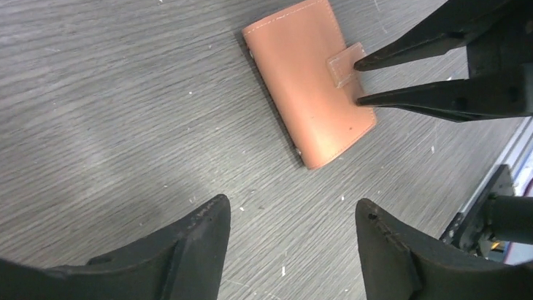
Q1. Quick one: depth of the card holder? A rough figure will do. Don't use digits.
A1. twenty-one centimetres

Q2. how long is the thing, the card holder
A rough figure will do. Don't use digits.
A2. ten centimetres

